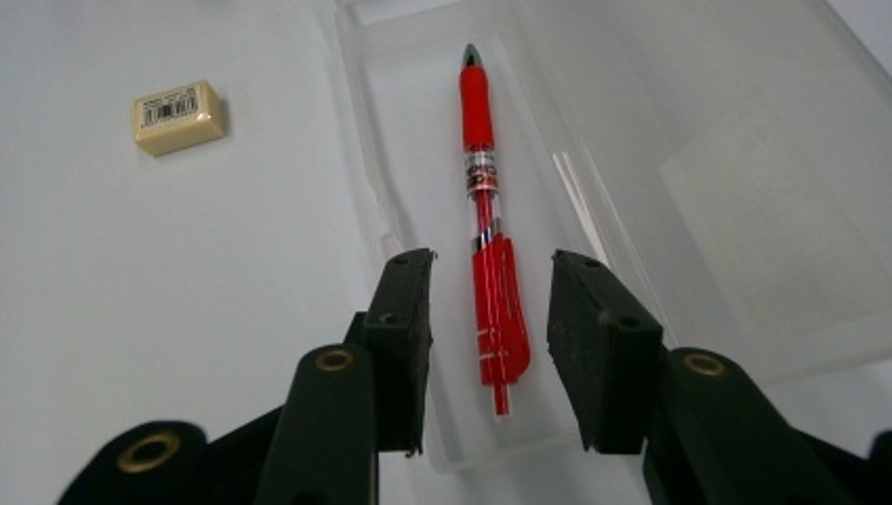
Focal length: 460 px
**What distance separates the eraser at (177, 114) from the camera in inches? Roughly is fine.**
7 in.

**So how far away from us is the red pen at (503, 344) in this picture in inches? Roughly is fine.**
6 in.

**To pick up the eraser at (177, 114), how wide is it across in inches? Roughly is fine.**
1 in.

